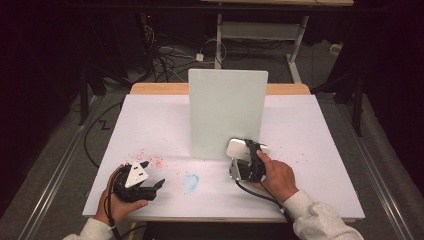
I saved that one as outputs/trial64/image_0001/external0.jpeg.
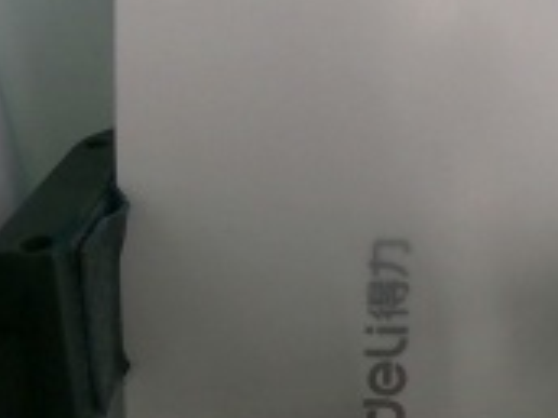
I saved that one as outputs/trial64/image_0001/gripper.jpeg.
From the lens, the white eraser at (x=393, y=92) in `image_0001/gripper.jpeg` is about 7.8 centimetres away.
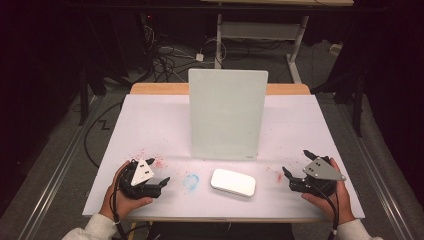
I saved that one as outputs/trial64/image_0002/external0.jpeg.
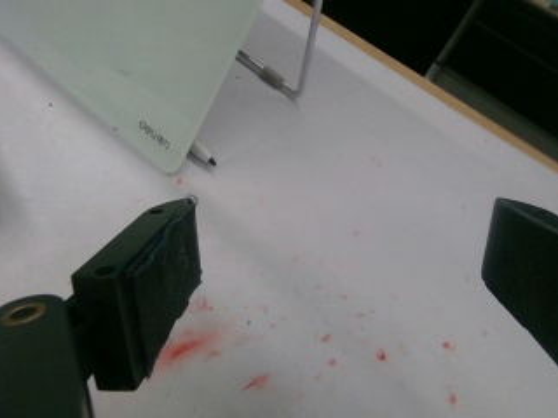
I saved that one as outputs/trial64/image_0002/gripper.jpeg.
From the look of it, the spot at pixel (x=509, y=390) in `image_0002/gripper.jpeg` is 17.6 centimetres from the camera.
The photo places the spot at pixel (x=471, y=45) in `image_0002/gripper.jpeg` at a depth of 134.6 centimetres.
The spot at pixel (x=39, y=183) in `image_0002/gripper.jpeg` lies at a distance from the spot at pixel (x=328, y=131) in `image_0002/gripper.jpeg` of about 18.5 centimetres.
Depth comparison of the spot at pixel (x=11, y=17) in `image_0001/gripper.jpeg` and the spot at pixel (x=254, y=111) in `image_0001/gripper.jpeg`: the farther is the spot at pixel (x=11, y=17) in `image_0001/gripper.jpeg`.
